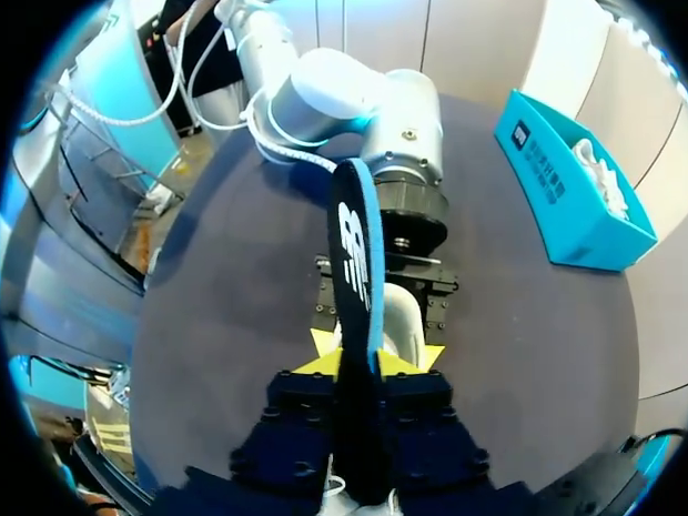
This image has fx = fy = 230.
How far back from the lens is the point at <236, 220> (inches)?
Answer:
12.8 inches.
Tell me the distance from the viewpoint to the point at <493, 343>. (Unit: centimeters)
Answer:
22.1 centimeters.
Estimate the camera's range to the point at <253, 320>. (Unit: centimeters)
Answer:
25.3 centimeters.
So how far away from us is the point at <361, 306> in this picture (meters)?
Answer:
0.110 meters.
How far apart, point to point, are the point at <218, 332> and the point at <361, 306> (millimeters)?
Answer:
223 millimeters.
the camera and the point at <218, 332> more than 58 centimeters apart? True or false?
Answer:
False.
